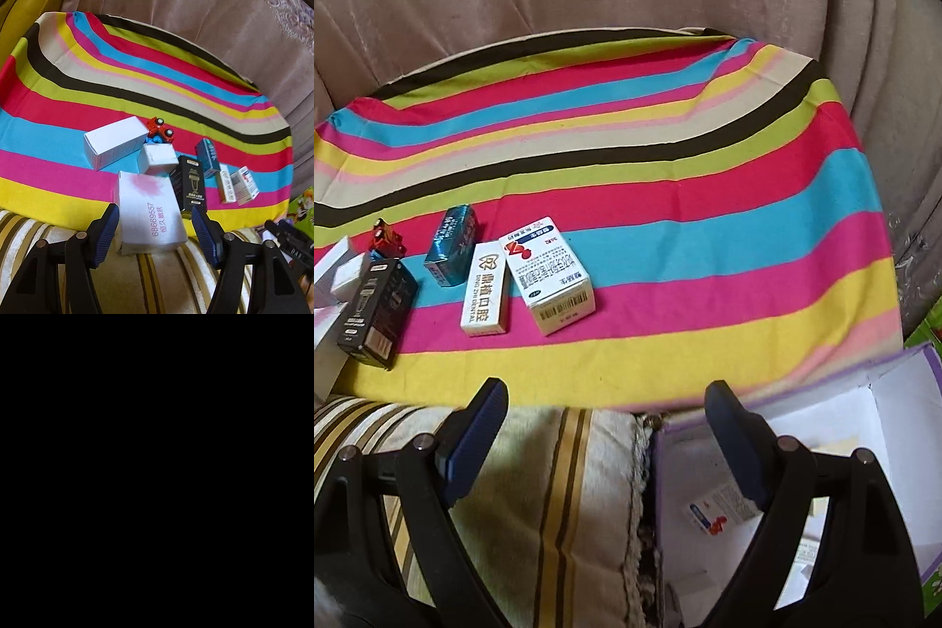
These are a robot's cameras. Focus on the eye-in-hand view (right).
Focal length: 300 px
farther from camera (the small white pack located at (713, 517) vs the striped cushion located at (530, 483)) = the small white pack
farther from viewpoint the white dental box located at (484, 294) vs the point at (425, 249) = the point at (425, 249)
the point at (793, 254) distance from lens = 21.3 centimetres
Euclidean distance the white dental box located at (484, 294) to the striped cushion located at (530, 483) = 13.4 centimetres
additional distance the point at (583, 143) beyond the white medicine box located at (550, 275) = 16.4 centimetres
